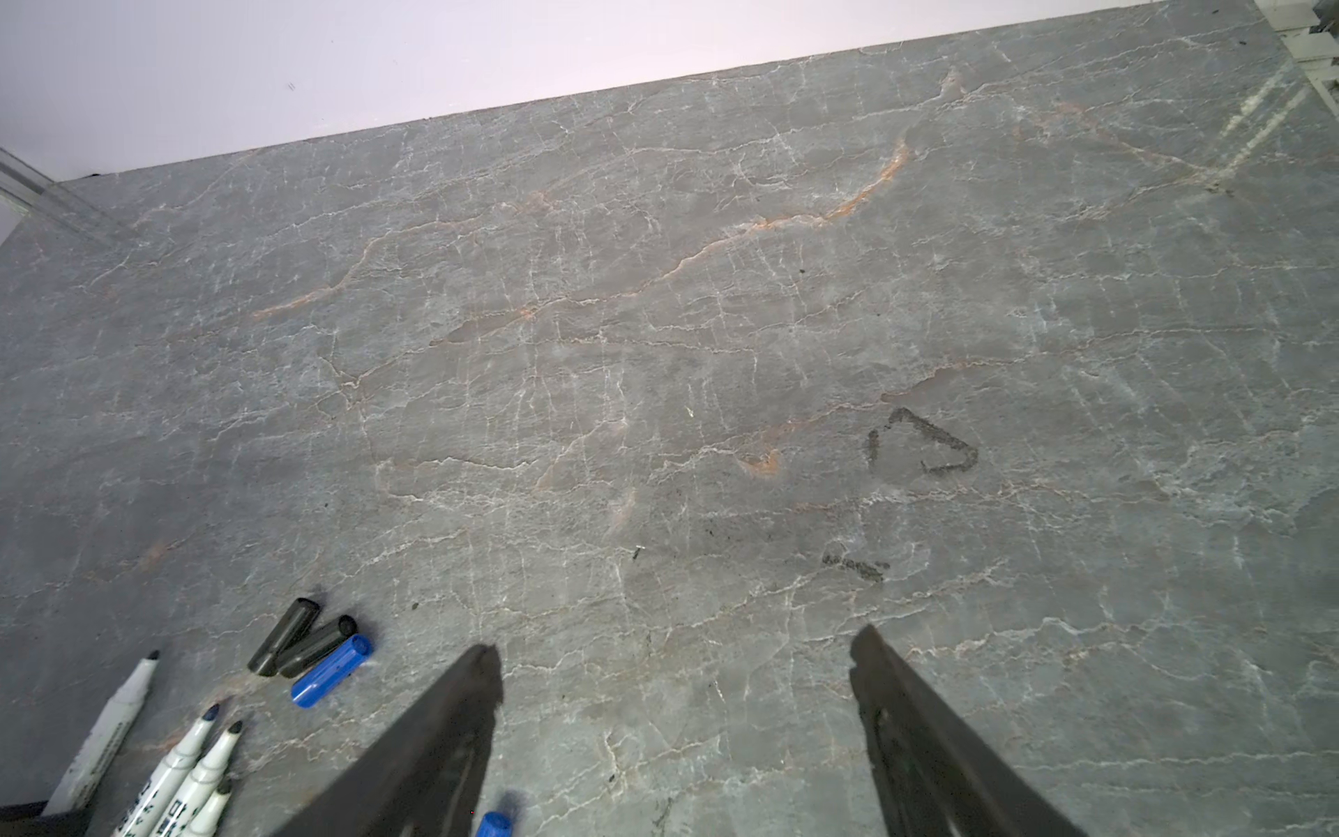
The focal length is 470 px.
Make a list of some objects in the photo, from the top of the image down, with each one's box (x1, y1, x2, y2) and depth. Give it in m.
1. black marker cap: [248, 598, 320, 677], 0.243 m
2. black marker cap: [278, 615, 358, 678], 0.234 m
3. blue marker cap: [291, 634, 372, 709], 0.227 m
4. white marker: [112, 704, 220, 837], 0.226 m
5. white marker: [153, 721, 243, 837], 0.220 m

